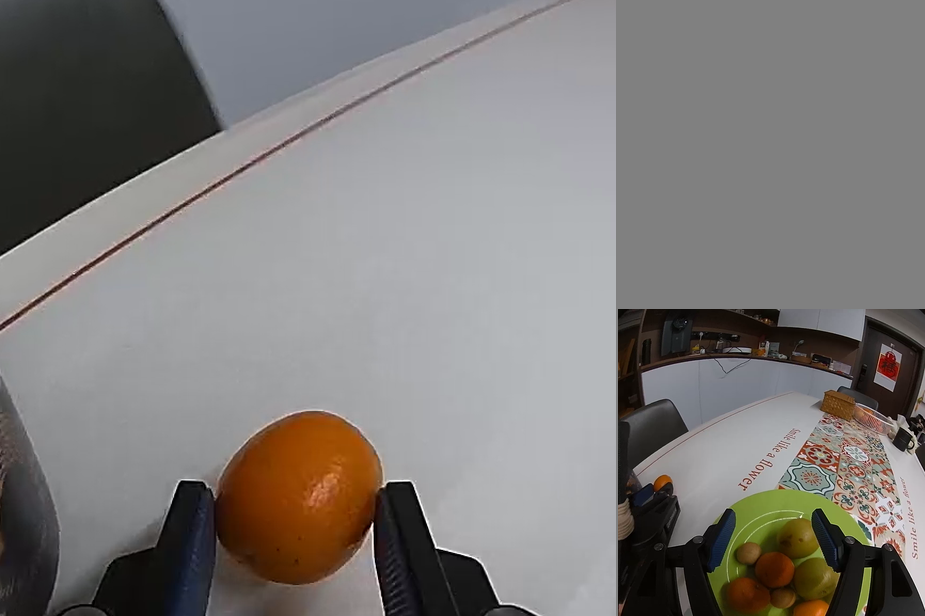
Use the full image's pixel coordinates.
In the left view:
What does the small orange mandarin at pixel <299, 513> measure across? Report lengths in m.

0.030 metres

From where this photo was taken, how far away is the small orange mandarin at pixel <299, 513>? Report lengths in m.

0.114 metres

